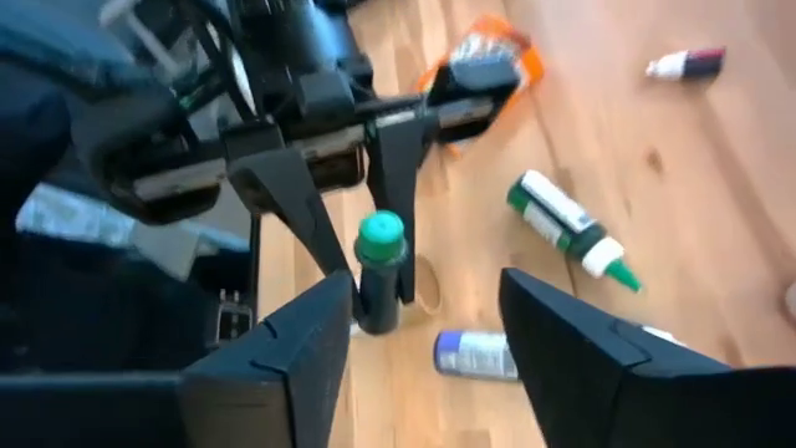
If the gripper moves 2 centimetres in the direction it points, is it still short of the green-capped bottle near (381, 269), or not? Write 1 for yes and 0 for no.
Answer:
1
can u tell if the green-capped bottle near (381, 269) is left or right of gripper
Answer:
left
